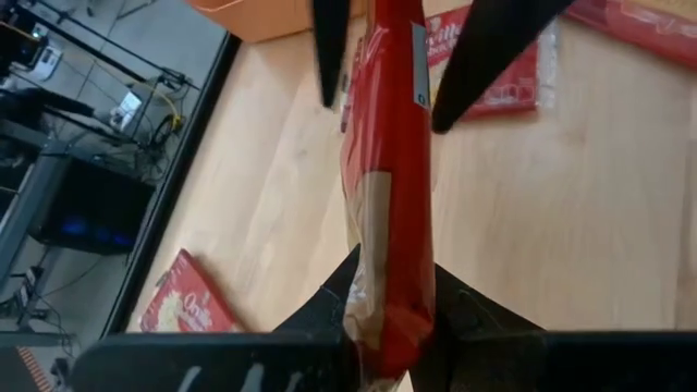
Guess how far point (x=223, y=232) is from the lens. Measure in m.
About 0.386 m.
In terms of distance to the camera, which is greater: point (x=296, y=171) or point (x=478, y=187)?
Point (x=296, y=171).
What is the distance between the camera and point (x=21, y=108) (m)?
About 2.179 m.
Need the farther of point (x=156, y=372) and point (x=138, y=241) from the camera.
Point (x=138, y=241).
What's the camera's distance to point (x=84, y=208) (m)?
About 2.046 m.
